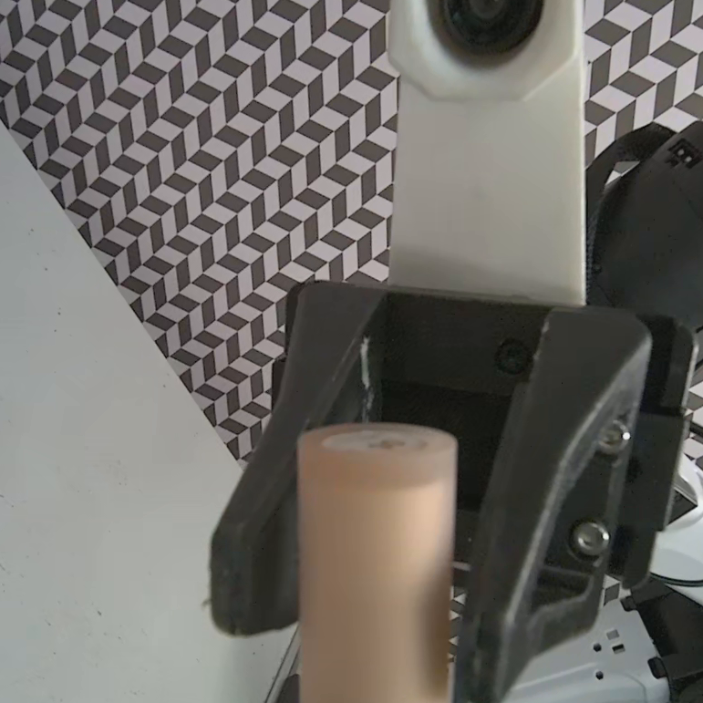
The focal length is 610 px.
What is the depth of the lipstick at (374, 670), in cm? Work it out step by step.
True size ≈ 2.0 cm
Opposite edges: (299, 670), (449, 670)
Size in the image = 449 - 299 = 150 px
Distance = focal length * true size / size in the image = 610 * 2.0 / 150 = 8.1 cm
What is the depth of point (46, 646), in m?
0.432
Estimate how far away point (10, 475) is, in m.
0.471
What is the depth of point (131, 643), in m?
0.495
